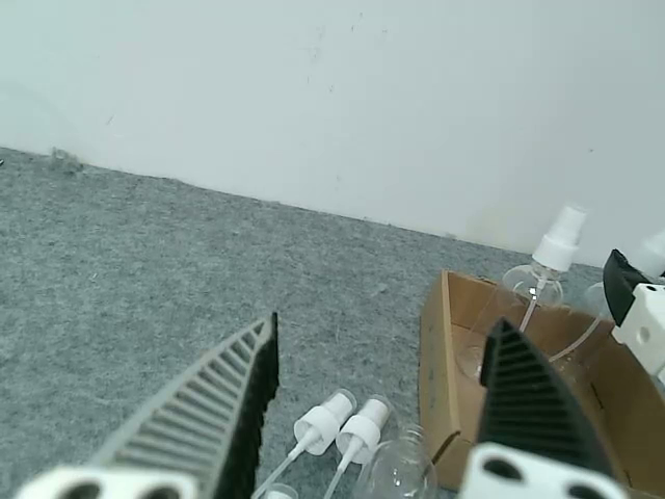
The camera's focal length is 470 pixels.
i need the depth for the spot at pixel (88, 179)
Roughly 55.5 cm

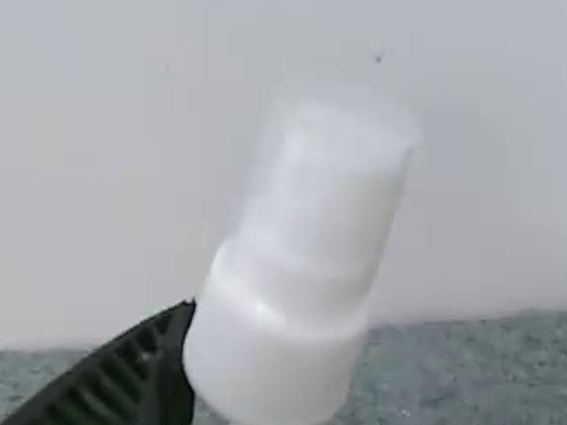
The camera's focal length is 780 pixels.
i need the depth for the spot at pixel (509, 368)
Roughly 32.7 cm

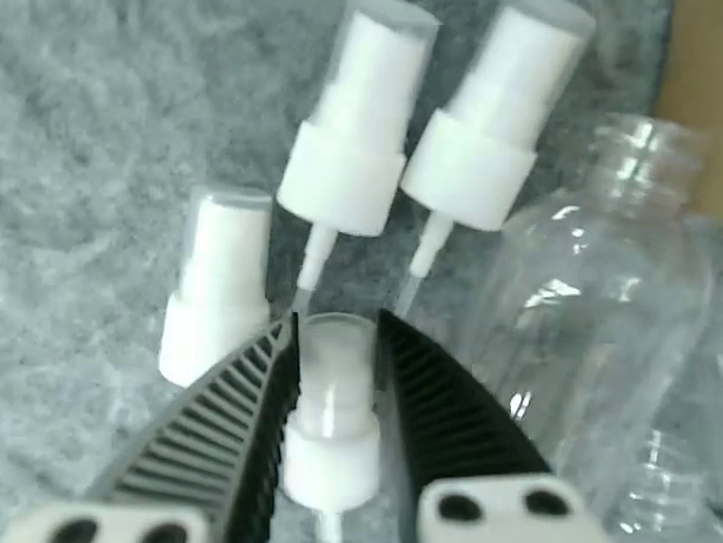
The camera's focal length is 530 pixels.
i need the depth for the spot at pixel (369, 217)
Roughly 10.7 cm

